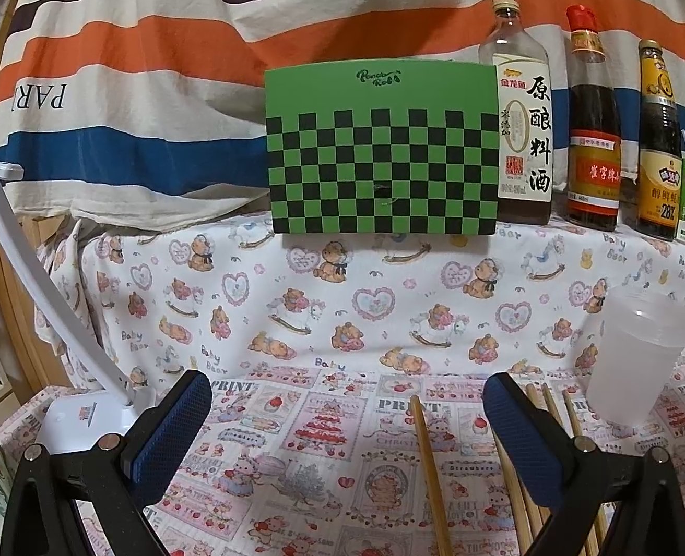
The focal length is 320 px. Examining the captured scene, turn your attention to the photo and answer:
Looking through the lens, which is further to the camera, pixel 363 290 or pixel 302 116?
pixel 363 290

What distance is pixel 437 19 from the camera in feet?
0.876

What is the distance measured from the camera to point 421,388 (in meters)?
0.276

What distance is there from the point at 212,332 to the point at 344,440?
0.176m

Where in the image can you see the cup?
[637, 358]

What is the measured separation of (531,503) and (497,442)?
63 mm

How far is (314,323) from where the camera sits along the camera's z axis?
0.293 meters

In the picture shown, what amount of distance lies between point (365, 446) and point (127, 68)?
0.443 m

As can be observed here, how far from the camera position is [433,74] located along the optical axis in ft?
0.610

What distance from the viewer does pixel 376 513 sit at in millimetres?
156

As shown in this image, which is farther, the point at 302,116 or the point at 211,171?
the point at 211,171

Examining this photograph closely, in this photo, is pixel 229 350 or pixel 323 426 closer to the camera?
pixel 323 426

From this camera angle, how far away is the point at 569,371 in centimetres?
27.0

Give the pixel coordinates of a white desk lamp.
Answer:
[81,415]

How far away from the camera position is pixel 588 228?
23.9 cm

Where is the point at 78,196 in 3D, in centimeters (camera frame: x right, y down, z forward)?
(-31.7, -9.8, 27.7)

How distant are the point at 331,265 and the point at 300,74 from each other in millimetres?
158

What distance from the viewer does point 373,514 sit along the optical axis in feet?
0.509

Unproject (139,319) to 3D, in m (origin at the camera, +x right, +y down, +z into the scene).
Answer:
(-0.250, 0.051, 0.337)
